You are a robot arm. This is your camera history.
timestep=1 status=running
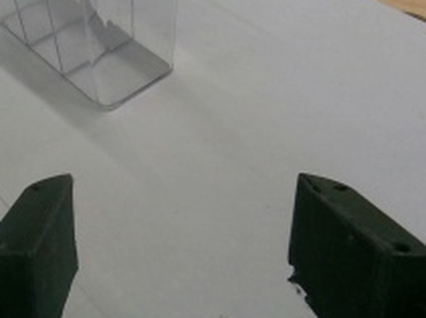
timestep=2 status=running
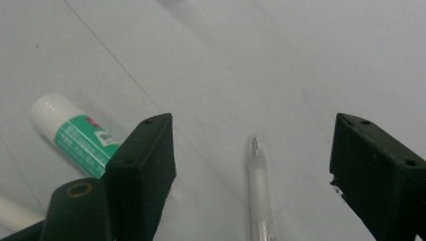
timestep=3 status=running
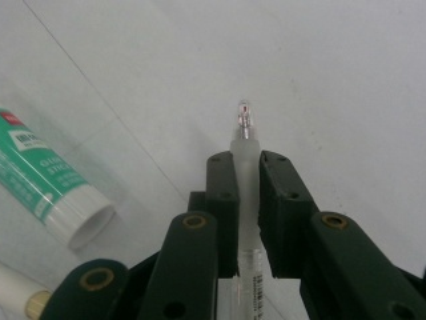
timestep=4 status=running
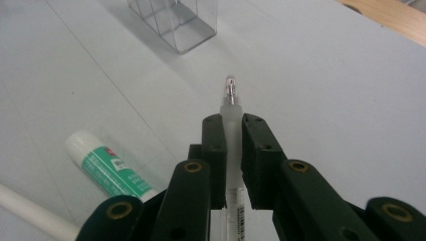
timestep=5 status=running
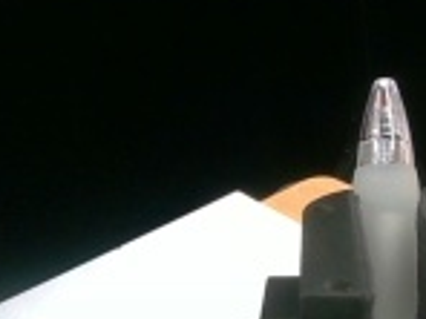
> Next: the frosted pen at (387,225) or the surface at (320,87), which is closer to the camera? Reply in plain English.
The nearer one is the frosted pen at (387,225).
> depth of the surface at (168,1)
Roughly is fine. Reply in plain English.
That's 103 centimetres.
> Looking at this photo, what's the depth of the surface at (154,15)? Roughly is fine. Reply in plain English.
Roughly 102 centimetres.
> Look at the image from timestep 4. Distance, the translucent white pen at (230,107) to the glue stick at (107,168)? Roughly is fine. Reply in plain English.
Best guess: 12 centimetres.
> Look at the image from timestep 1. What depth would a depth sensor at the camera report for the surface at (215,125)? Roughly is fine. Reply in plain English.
It's 26 centimetres away.
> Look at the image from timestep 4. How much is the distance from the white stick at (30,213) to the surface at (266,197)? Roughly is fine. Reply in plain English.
I'd say 19 centimetres.
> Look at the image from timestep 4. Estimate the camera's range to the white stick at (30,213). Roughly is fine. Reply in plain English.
It's about 17 centimetres away.
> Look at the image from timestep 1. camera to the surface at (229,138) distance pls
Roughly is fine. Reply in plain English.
Approximately 26 centimetres.
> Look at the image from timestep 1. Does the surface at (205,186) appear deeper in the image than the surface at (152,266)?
Yes.
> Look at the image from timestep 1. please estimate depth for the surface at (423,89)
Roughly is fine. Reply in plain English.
Its depth is about 29 centimetres.
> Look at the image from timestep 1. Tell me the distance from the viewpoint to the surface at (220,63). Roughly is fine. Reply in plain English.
Its depth is about 29 centimetres.
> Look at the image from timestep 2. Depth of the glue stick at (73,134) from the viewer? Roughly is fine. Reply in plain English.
I'd say 17 centimetres.
